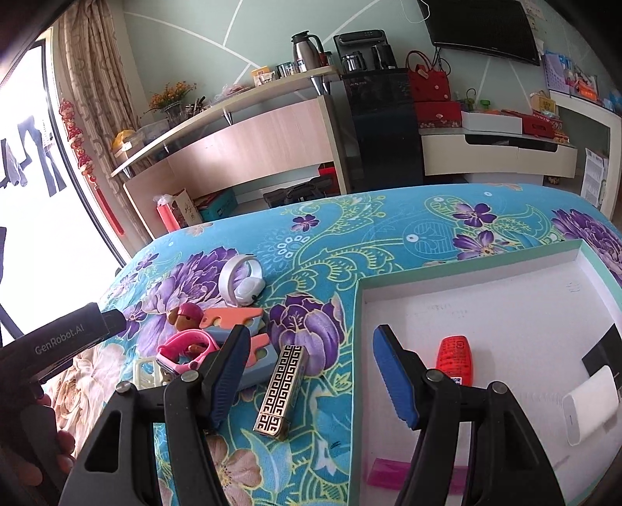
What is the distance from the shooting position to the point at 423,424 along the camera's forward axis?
2.07 inches

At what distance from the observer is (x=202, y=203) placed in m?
1.496

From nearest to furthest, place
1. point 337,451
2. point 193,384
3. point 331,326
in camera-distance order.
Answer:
point 193,384
point 337,451
point 331,326

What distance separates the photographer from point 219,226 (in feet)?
1.477

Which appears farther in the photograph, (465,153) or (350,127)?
(350,127)

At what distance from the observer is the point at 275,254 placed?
0.317 metres

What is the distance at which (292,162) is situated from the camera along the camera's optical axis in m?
1.367

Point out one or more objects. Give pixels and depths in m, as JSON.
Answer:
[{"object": "pink watch", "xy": [186, 348], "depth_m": 0.200}, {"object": "tray", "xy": [466, 268], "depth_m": 0.183}, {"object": "gold patterned lighter", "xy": [281, 389], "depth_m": 0.162}, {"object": "red glue bottle", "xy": [453, 359], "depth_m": 0.130}]

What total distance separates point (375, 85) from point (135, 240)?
1683 millimetres

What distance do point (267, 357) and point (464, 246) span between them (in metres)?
0.240

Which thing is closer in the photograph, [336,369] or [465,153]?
[336,369]

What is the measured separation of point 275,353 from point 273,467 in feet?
0.314

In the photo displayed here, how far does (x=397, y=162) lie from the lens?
3.586 feet

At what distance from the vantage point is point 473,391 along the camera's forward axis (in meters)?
0.061

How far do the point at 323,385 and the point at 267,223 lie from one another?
28.7 centimetres

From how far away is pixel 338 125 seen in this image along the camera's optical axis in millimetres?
1210

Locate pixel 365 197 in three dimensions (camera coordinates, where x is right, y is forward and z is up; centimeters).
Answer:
(9.0, 36.5, 11.2)

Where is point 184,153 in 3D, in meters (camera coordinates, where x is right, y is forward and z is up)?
(-0.881, 1.367, 0.804)
